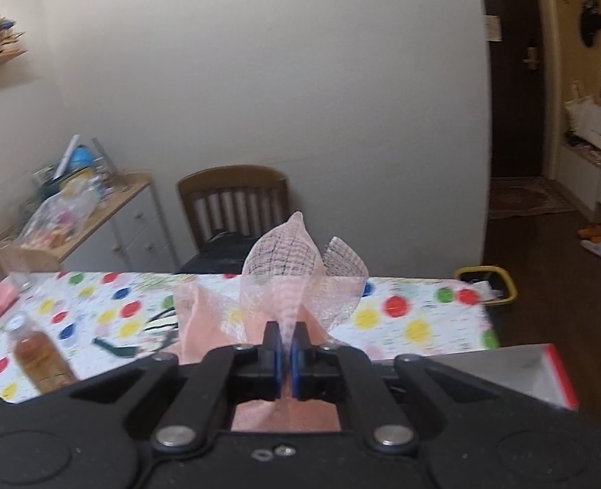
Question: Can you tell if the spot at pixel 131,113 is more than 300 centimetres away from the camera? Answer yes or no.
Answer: no

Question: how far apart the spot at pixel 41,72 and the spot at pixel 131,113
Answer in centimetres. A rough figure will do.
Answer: roughly 45 centimetres

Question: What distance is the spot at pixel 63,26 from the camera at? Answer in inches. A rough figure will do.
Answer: roughly 41 inches

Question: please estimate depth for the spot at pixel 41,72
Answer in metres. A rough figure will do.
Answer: roughly 1.07 metres

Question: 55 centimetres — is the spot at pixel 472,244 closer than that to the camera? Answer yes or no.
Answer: no

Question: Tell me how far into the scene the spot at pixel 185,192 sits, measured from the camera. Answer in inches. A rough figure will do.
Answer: roughly 52 inches

